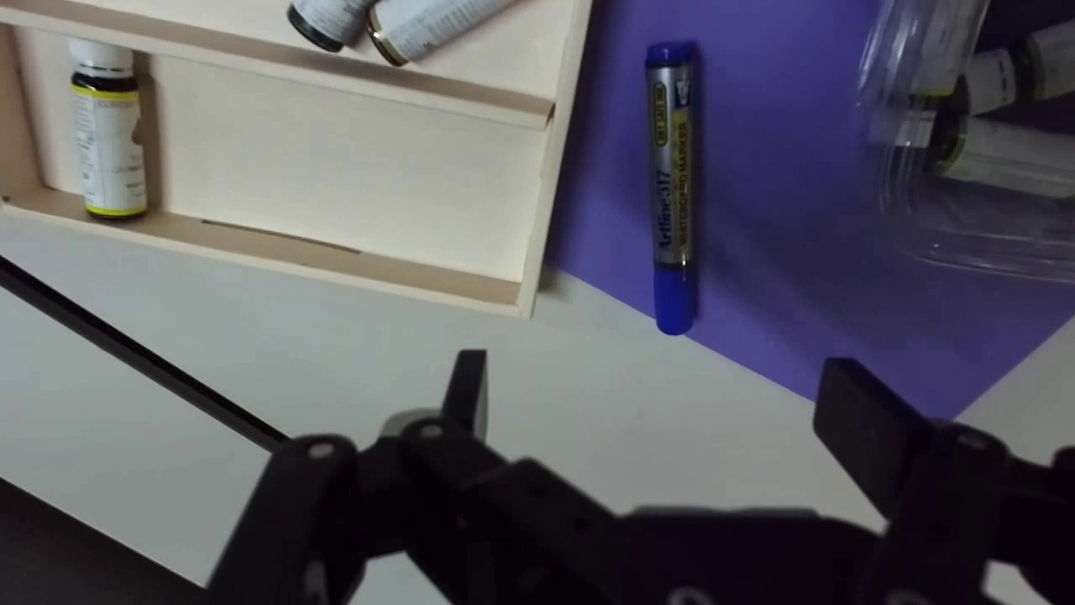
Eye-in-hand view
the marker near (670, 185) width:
1.7 cm.
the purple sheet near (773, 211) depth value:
27.3 cm.
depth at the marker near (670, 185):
25.5 cm.
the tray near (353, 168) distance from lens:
28.2 cm.
